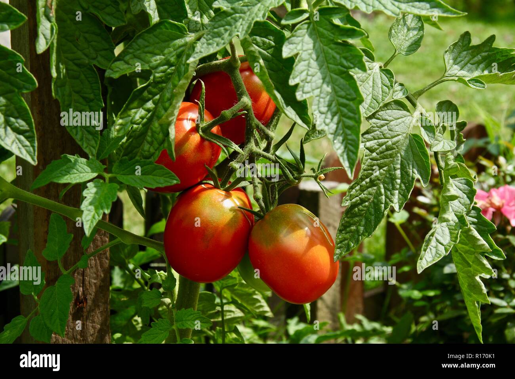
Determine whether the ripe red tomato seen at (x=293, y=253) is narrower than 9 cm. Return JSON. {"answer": true}
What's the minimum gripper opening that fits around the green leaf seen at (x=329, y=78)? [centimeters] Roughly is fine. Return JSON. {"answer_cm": 4}
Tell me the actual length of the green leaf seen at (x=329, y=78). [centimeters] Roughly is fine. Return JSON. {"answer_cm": 10}
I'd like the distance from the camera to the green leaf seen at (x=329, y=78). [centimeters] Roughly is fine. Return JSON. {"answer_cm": 48}
